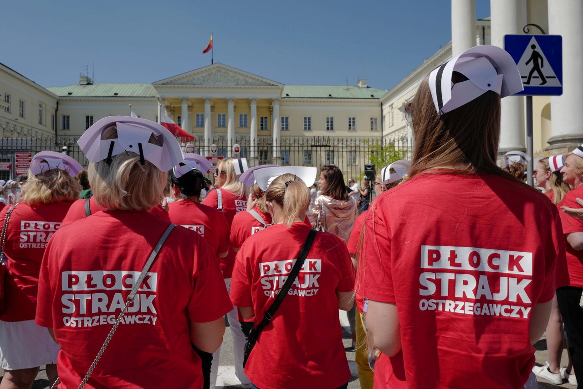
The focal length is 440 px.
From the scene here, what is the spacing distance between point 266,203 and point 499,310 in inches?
76.0

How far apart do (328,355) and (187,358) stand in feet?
3.36

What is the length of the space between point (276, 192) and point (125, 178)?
131 cm

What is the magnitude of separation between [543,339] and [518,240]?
17.6 feet

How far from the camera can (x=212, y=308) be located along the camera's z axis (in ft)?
6.48

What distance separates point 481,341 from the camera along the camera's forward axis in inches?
57.4

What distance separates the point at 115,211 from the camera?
6.47ft

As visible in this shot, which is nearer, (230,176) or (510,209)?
(510,209)

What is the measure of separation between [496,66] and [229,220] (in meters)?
4.48

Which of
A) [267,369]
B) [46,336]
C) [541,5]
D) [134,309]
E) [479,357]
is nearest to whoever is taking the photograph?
[479,357]

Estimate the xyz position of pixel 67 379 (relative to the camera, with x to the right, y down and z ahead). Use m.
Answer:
(-0.98, 0.81, 1.95)

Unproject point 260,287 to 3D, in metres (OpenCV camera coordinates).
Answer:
(-0.19, 0.59, 2.80)

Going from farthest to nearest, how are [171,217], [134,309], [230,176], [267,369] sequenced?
1. [230,176]
2. [171,217]
3. [267,369]
4. [134,309]

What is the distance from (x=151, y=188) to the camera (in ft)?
6.57

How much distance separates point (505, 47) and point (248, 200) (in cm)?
309

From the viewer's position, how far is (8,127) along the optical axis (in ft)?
155

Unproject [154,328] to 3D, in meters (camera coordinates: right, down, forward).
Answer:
(-0.59, 0.58, 1.92)

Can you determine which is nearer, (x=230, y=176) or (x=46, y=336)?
(x=46, y=336)

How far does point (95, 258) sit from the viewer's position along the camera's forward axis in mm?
1890

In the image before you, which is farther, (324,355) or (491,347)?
(324,355)

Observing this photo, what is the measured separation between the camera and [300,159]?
5181 centimetres

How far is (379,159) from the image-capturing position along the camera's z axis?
39.5 meters

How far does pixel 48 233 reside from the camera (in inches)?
138
